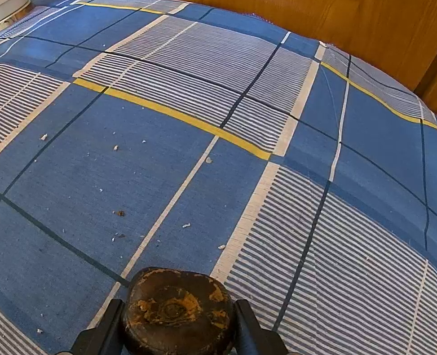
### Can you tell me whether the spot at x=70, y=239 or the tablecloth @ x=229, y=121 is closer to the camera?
The spot at x=70, y=239.

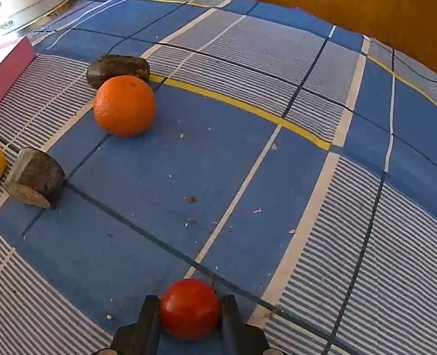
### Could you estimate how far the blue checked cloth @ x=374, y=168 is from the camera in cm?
Roughly 16.7 centimetres.

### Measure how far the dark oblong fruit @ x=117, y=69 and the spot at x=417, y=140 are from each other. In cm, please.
Roughly 23.8 centimetres.

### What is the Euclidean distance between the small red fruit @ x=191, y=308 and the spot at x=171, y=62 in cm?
Roughly 19.9 centimetres.

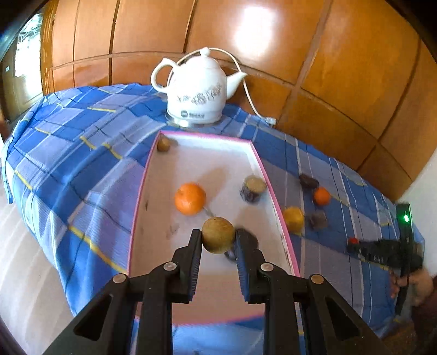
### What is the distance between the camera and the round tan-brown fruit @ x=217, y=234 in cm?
Roughly 10.9 centimetres.

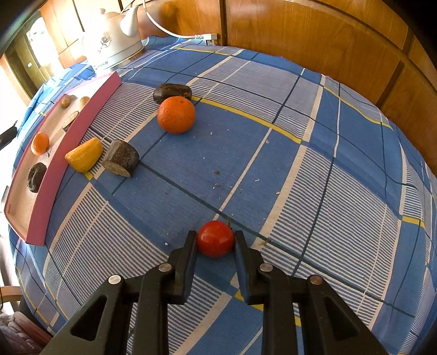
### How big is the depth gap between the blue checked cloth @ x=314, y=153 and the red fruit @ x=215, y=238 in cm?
Roughly 4.5 centimetres.

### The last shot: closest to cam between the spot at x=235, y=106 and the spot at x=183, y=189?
The spot at x=183, y=189.

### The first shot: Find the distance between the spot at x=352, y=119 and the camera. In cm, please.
Roughly 21.9 centimetres.

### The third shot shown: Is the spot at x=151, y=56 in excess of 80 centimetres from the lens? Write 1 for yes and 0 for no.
0

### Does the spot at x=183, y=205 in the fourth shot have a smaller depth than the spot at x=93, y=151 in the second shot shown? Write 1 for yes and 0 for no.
1

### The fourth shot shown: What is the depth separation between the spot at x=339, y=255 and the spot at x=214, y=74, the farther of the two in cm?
Roughly 10.5 centimetres.

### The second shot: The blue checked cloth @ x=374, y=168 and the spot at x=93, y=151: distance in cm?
Roughly 18.7 centimetres.

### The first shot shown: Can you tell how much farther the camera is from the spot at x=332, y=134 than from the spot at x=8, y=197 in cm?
Roughly 6.8 centimetres.

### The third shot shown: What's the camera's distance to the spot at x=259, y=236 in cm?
Roughly 22.8 centimetres.

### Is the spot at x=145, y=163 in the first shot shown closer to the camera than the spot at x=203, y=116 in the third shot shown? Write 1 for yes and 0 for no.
1

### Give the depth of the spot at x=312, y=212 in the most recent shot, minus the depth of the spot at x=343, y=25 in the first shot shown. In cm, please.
-16.4 centimetres.

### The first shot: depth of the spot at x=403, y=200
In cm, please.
Roughly 17.9 centimetres.

